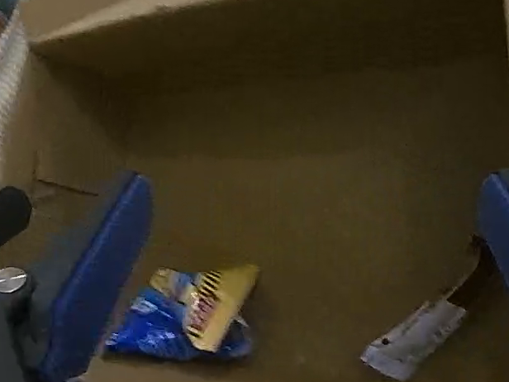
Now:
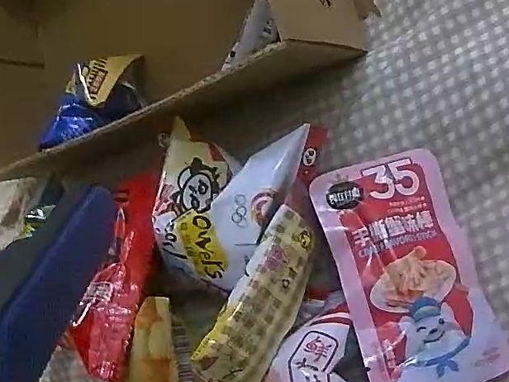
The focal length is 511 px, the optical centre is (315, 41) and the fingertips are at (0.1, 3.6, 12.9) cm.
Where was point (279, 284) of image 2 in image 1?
out of view
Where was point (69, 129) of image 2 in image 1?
[150, 342]
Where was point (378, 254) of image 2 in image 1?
out of view
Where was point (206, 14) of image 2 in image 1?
[366, 272]
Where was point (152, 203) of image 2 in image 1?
out of view
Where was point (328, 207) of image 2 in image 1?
out of view
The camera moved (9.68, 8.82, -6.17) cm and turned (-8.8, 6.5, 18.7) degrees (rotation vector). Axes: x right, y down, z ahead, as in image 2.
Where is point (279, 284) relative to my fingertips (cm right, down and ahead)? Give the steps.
Same point in image 1: out of view, so can't triangulate
Estimated depth ~ 18.0 cm
Right of the camera ~ -1.4 cm
Down from the camera ~ 9.3 cm
From the fingertips = (right, down, depth) - fingertips = (-1.4, 9.3, 18.0) - (0.1, 3.6, 12.9) = (-1.5, 5.7, 5.1) cm
Between the fingers? no
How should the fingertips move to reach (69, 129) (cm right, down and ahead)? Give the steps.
Same point in image 1: (150, 342)
Lens distortion: too large to triangulate
Estimated depth ~ 30.2 cm
Right of the camera ~ -16.0 cm
Down from the camera ~ 5.7 cm
From the fingertips = (right, down, depth) - fingertips = (-16.0, 5.7, 30.2) - (0.1, 3.6, 12.9) = (-16.1, 2.1, 17.3) cm
Between the fingers? no
